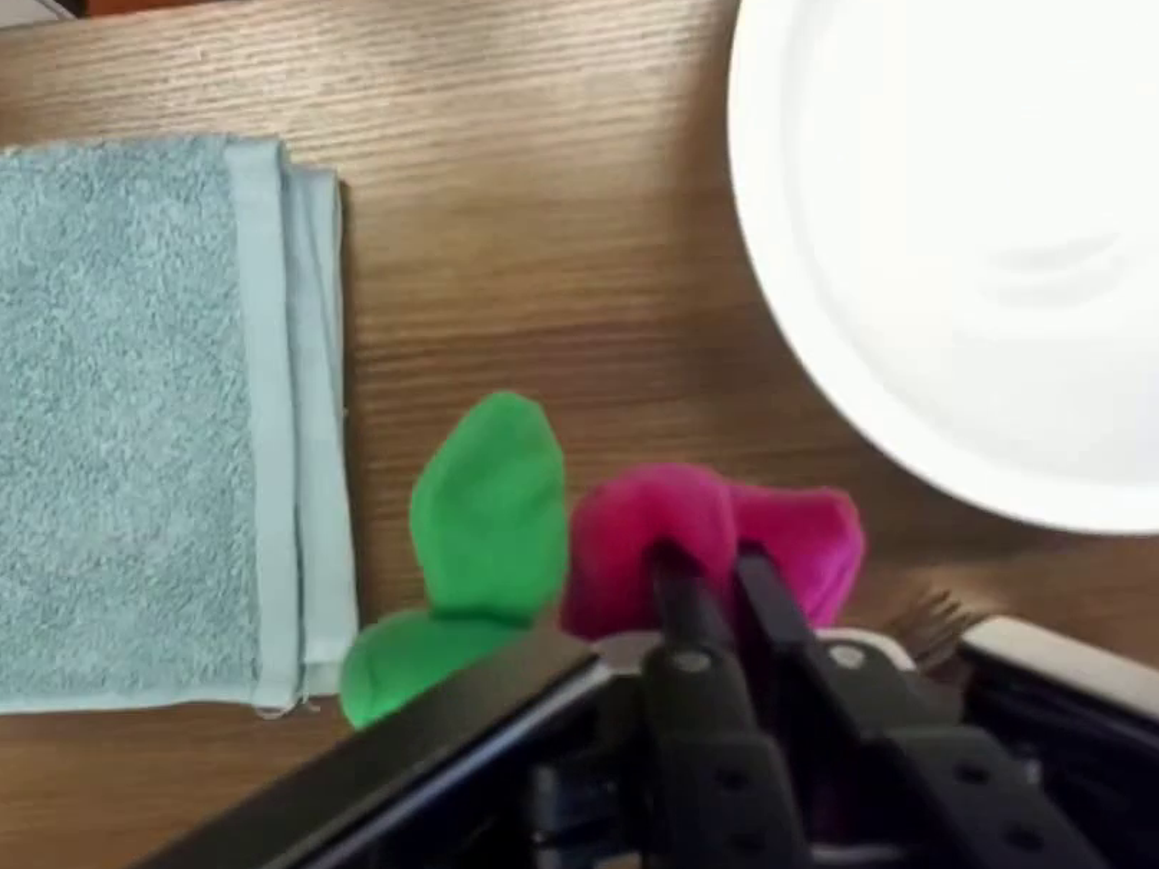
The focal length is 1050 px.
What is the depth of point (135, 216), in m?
0.31
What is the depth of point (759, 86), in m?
0.27
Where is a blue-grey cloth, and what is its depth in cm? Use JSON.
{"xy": [69, 298], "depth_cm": 31.8}
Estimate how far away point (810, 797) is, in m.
0.10
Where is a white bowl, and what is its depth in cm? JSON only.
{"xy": [1096, 183], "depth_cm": 32.0}
